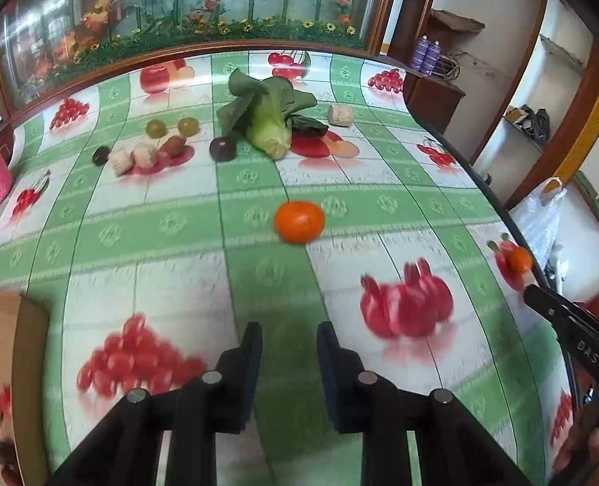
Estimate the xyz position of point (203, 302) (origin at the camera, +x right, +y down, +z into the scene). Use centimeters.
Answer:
(-6.1, 3.7, 15.0)

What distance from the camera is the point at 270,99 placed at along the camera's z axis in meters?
0.23

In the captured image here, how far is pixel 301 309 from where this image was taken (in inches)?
6.26

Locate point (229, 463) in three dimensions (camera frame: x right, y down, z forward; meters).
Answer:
(-0.037, 0.119, 0.095)

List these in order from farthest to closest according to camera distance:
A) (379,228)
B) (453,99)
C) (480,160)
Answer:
(453,99)
(480,160)
(379,228)

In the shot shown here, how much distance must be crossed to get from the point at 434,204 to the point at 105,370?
330mm

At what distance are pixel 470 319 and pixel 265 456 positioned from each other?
0.614 feet

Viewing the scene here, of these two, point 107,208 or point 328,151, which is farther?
point 328,151

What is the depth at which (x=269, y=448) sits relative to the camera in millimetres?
105

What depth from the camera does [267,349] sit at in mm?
140

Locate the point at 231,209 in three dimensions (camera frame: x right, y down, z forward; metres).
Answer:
(-0.055, -0.028, 0.200)

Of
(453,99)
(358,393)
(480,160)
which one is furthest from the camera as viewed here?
(453,99)

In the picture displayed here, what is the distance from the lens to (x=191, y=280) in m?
0.16

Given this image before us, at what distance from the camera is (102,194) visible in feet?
0.63

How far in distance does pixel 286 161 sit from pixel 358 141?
0.375 feet

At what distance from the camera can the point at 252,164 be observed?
24.0 cm

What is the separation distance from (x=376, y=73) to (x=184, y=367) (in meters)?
0.50

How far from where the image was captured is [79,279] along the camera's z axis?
0.14m

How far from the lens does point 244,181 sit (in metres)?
0.22

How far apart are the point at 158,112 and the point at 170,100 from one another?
0.03 metres

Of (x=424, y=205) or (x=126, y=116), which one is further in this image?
(x=126, y=116)

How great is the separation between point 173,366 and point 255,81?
0.26 m

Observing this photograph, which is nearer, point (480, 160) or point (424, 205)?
point (424, 205)
